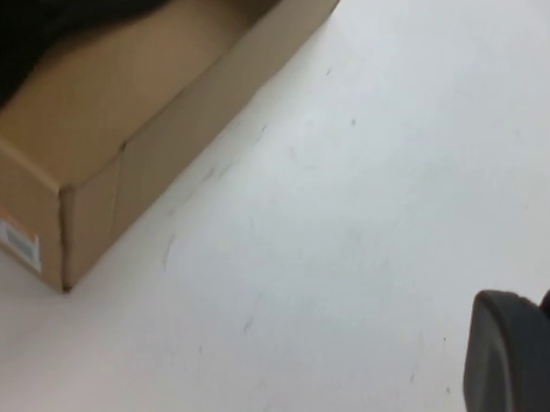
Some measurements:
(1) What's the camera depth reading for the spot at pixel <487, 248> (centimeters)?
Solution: 50.6 centimetres.
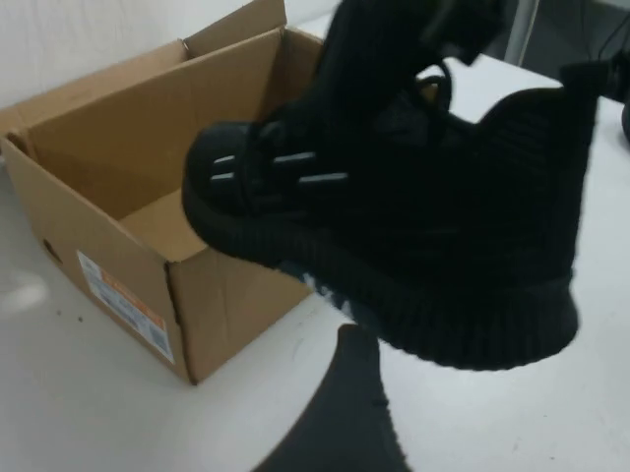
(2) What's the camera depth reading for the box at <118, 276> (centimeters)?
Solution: 43.5 centimetres.
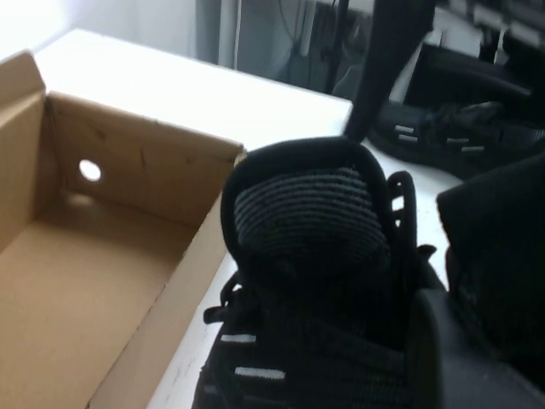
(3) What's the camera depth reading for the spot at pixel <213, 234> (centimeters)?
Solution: 46.3 centimetres.
